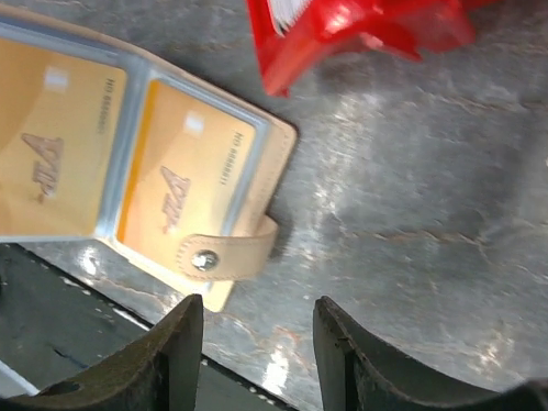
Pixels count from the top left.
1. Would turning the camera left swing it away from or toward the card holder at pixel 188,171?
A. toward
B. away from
A.
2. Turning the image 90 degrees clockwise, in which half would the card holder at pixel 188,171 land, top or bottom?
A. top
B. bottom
A.
